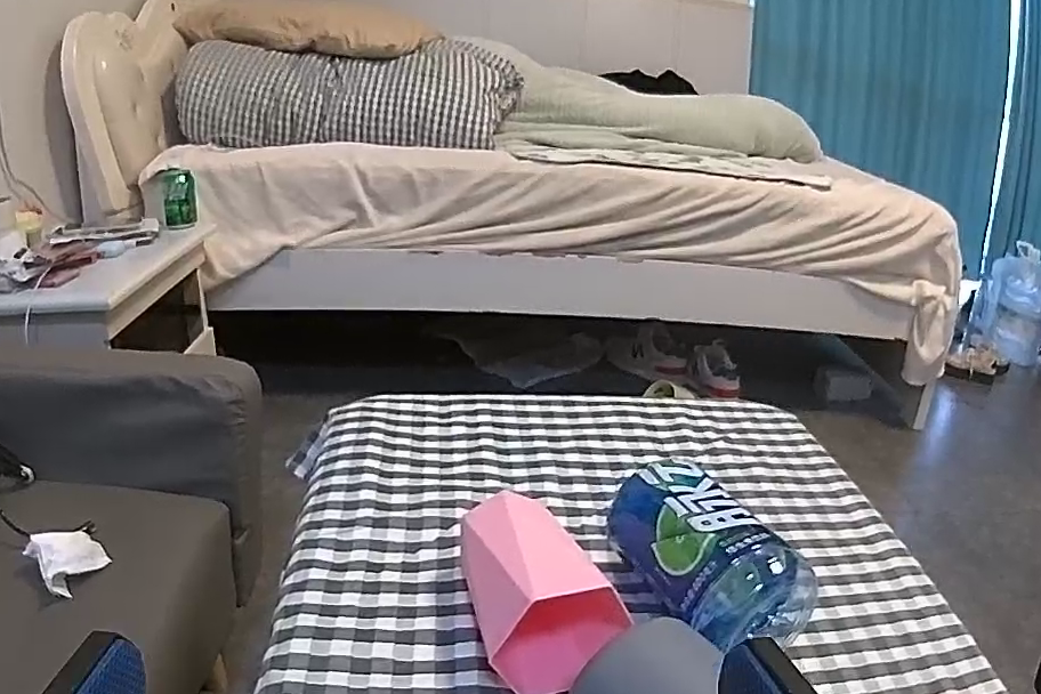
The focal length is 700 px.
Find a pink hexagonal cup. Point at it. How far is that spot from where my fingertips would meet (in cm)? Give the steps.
Where the fingertips would meet: pixel (428, 624), depth ≈ 13.1 cm
Pink hexagonal cup: pixel (547, 605), depth ≈ 28.7 cm
Ahead = object depth − fingertip depth = 28.7 − 13.1 = 15.6 cm
Right of the fingertips ≈ 4.9 cm
Down from the fingertips ≈ 3.4 cm
Straight-line distance = √(ahead² + right² + down²) = √(15.6² + 4.9² + 3.4²) = 16.7 cm
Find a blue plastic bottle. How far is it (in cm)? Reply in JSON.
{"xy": [712, 564], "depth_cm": 30.2}
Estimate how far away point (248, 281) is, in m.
1.495
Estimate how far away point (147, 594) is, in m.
0.650
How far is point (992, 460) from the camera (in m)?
1.457
